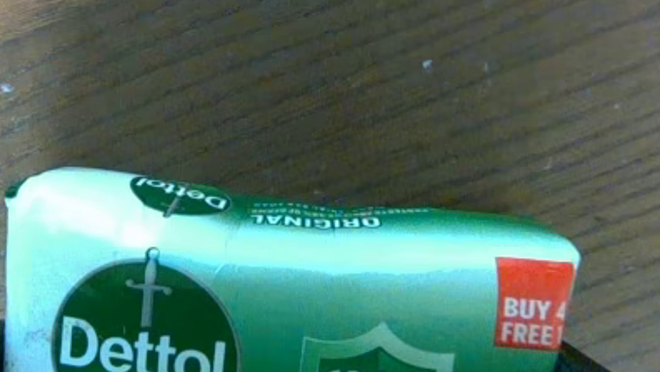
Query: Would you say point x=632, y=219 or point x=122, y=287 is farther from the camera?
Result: point x=632, y=219
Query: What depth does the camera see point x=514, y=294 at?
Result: around 74 millimetres
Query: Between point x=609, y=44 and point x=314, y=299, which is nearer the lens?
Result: point x=314, y=299
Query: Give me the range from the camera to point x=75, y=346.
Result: around 70 millimetres
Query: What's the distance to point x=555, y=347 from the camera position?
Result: around 77 millimetres
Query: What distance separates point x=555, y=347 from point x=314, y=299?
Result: around 33 millimetres
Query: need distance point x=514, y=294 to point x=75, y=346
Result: around 59 millimetres
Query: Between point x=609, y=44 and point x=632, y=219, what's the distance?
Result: around 33 millimetres
